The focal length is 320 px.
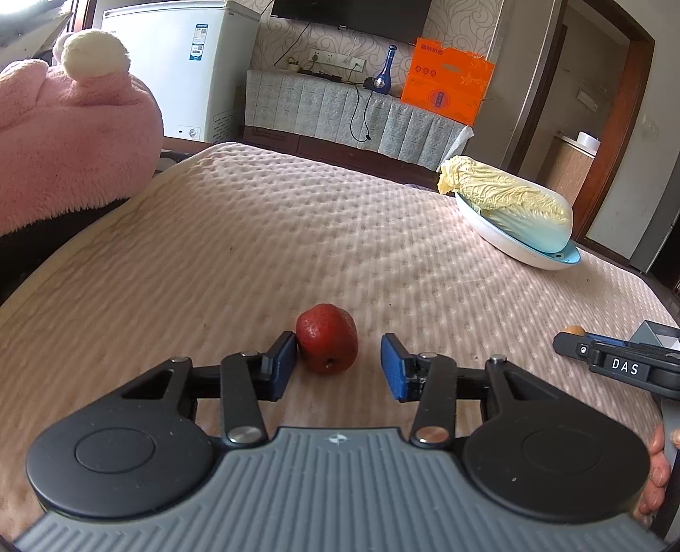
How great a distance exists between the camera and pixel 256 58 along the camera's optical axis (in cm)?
168.5

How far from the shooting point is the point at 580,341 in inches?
7.23

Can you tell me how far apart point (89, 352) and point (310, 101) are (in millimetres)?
1625

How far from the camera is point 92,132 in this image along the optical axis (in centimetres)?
15.5

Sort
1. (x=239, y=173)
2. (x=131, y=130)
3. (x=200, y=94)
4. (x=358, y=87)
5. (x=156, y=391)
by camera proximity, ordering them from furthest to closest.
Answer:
(x=358, y=87) > (x=200, y=94) > (x=239, y=173) > (x=131, y=130) > (x=156, y=391)

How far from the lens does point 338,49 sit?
1.638m

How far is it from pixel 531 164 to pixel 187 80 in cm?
340.2

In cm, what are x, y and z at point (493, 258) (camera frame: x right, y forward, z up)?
(17.4, 32.8, 0.9)

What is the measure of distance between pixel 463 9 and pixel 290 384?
7.273 ft

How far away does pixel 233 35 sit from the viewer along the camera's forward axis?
1.226 metres

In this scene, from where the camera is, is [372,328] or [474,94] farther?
[474,94]

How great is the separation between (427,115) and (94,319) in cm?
163.7

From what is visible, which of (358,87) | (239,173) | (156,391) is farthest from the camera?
(358,87)

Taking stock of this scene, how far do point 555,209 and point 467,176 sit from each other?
0.127 metres

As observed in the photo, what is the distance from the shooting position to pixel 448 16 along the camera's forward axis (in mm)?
1424

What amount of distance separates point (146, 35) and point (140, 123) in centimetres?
159.5

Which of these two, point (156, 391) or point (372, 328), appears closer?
point (156, 391)

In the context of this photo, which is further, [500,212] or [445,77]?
[445,77]

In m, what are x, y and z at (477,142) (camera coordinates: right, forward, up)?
(0.911, 1.835, 0.813)

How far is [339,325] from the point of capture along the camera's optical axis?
15.0cm

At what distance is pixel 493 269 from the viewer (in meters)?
0.304

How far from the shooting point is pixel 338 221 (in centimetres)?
30.4

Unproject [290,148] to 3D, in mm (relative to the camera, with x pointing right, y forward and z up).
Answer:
(-266, 1631, 640)
